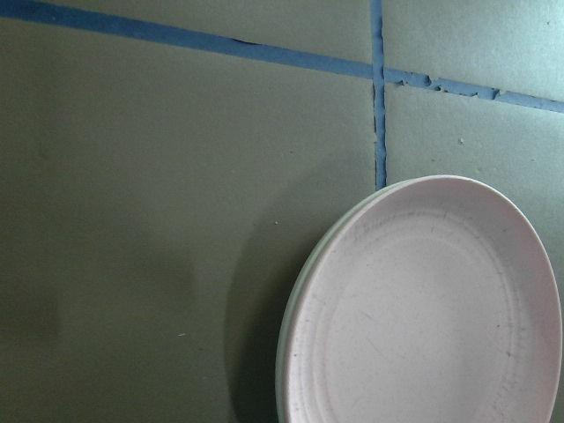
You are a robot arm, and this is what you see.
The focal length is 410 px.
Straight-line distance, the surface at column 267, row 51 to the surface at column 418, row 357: 22 centimetres.
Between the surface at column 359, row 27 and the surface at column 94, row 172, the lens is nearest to the surface at column 94, row 172.
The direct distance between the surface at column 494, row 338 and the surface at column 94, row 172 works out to 29 centimetres.
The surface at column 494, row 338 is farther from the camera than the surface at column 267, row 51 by 6 centimetres.
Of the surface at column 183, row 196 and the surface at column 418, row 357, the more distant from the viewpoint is the surface at column 418, row 357.
